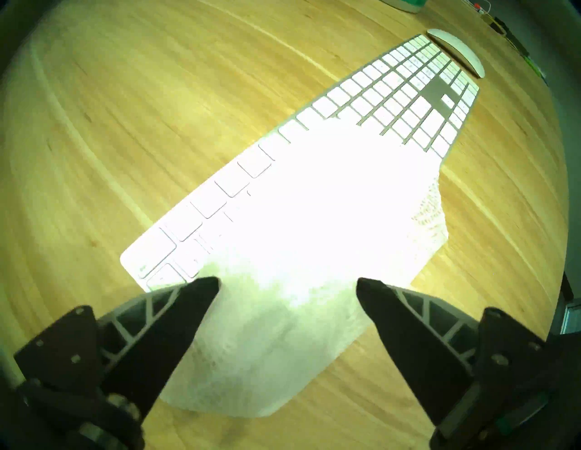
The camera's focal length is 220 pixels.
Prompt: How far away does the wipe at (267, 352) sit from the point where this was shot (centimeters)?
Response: 11.4 cm

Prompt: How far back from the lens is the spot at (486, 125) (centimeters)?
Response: 22.2 cm

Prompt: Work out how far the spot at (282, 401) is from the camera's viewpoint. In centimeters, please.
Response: 11.0 cm

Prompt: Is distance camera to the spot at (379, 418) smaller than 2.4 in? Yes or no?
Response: no

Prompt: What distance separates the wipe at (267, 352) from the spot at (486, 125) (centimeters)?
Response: 33.1 cm

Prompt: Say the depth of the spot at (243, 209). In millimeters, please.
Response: 131 mm

